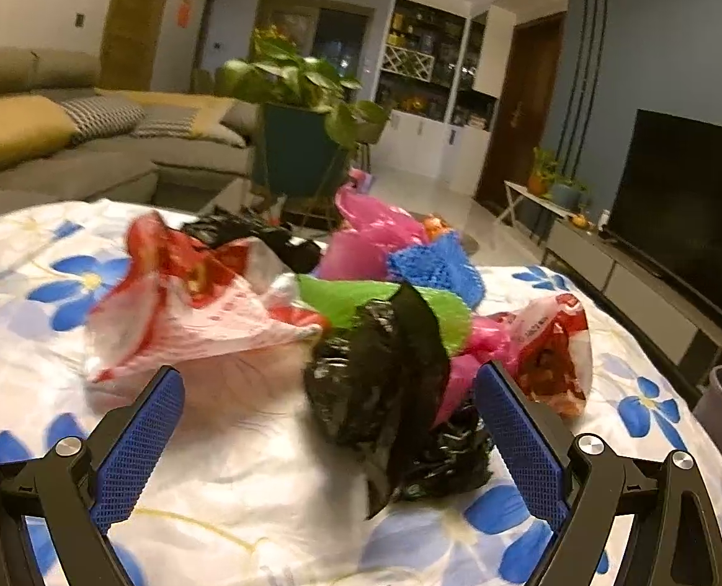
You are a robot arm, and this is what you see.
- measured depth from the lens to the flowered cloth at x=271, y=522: 14 cm
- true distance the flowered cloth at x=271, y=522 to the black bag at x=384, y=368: 9 cm
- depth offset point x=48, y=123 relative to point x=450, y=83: -335 cm
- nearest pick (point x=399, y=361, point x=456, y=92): Point x=399, y=361
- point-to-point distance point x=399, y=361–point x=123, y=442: 10 cm
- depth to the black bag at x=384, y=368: 14 cm
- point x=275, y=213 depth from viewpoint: 94 cm
